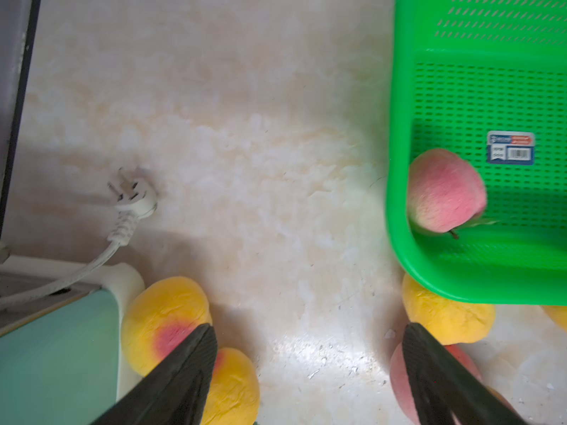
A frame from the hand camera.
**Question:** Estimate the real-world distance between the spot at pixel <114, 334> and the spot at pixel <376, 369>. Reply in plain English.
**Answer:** 10.5 inches or so.

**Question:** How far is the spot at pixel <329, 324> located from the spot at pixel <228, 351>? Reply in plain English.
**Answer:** Straight line: 4.3 inches.

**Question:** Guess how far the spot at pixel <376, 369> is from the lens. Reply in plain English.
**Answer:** 10.4 inches from the camera.

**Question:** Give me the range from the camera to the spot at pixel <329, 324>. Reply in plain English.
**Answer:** 10.5 inches, roughly.

